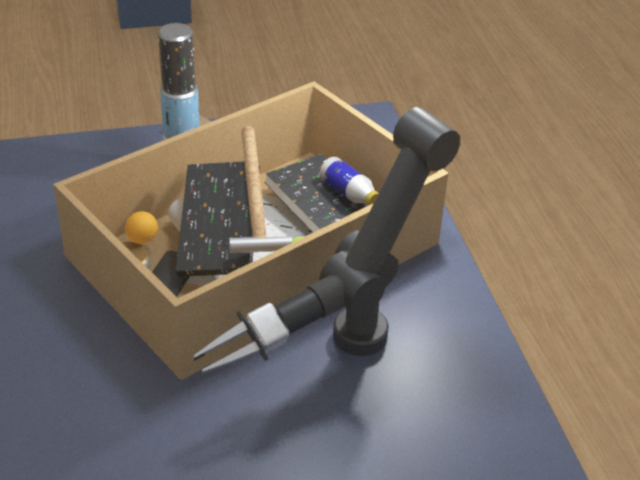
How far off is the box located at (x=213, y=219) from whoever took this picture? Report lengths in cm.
195

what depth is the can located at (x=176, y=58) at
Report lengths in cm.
200

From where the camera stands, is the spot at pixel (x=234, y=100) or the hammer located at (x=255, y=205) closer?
hammer located at (x=255, y=205)

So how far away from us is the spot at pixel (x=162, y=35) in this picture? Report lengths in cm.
198

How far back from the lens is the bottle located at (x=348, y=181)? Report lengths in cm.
204

